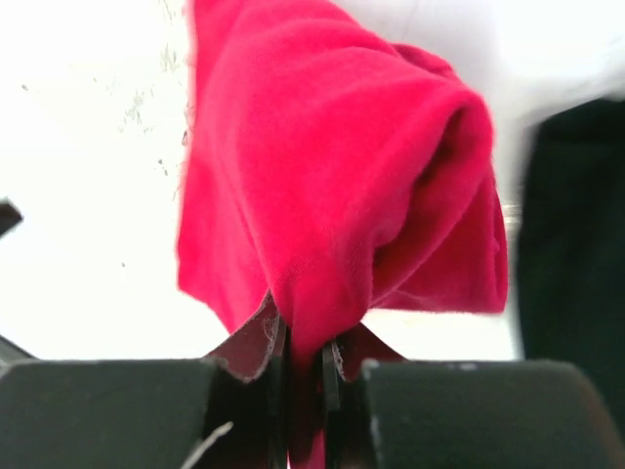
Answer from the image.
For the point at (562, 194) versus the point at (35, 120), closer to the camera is the point at (562, 194).
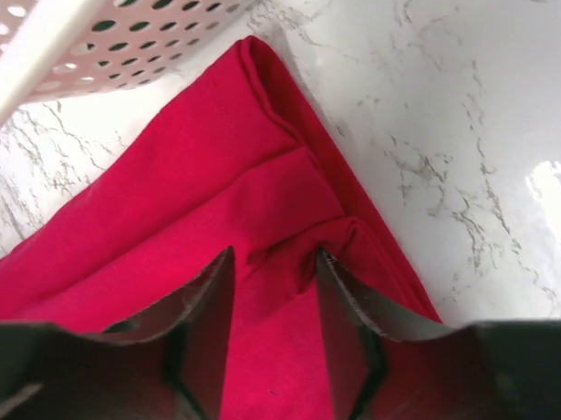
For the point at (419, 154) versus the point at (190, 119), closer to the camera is the point at (419, 154).
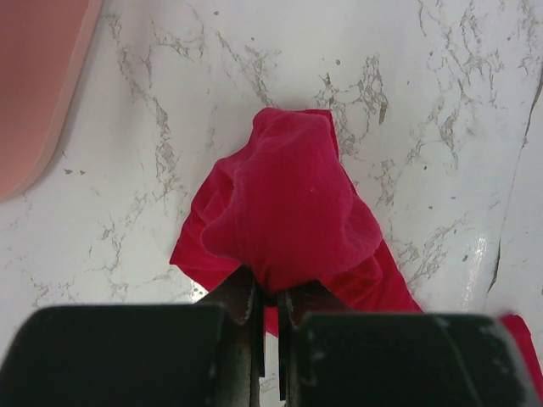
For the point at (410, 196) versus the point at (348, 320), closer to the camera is the point at (348, 320).
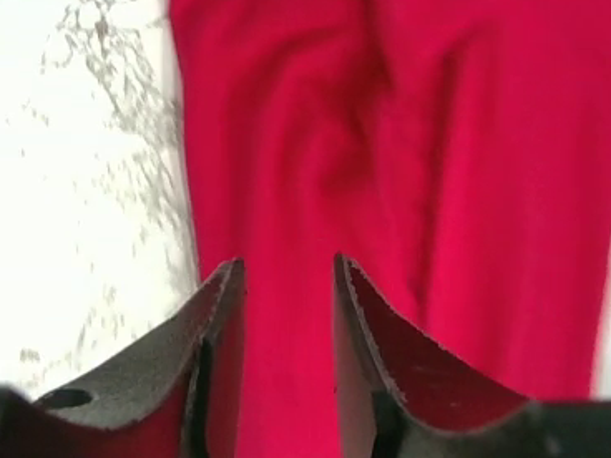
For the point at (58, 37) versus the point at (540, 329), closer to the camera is the point at (58, 37).
